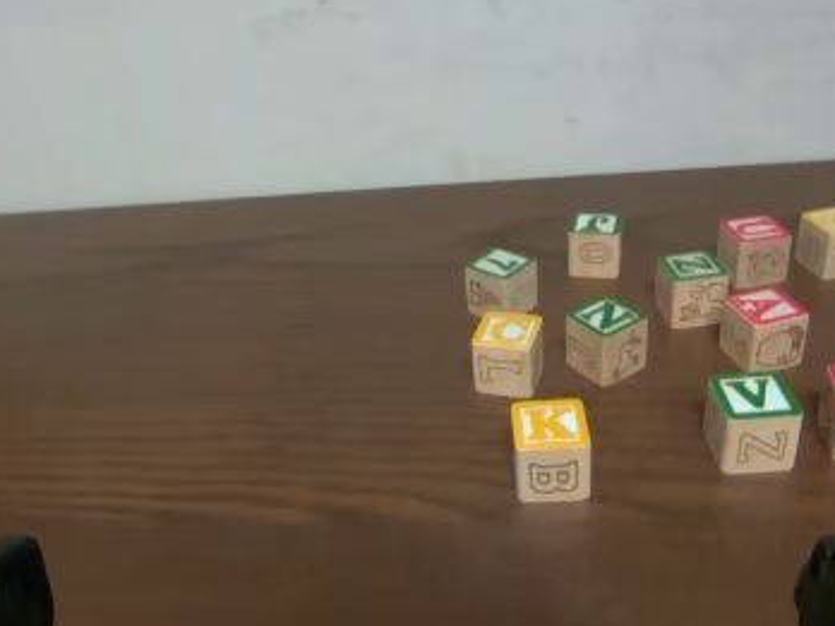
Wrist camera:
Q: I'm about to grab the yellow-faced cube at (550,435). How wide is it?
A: Just about 1.1 inches.
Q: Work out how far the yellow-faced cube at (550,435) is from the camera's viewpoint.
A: 12.3 inches or so.
